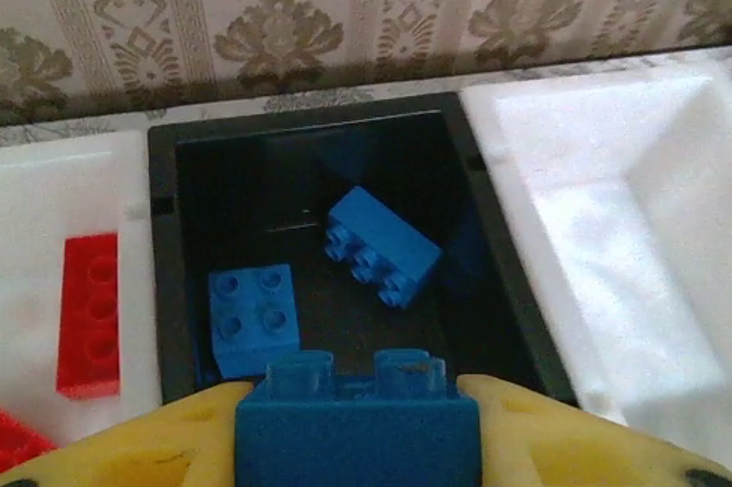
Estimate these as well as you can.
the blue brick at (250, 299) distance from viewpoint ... 220 mm.
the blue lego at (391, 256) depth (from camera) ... 241 mm.
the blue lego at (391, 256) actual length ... 49 mm.
